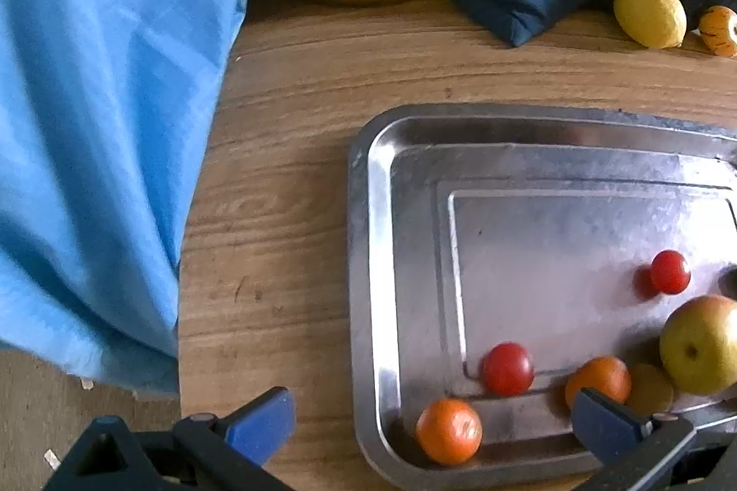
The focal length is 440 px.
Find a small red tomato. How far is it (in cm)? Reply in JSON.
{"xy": [506, 367], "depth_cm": 19.4}
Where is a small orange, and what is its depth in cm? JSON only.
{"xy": [447, 426], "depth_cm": 17.9}
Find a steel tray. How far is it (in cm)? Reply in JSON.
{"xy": [496, 224], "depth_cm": 23.1}
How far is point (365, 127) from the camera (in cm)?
22.7
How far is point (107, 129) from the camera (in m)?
0.132
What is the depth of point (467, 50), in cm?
26.7
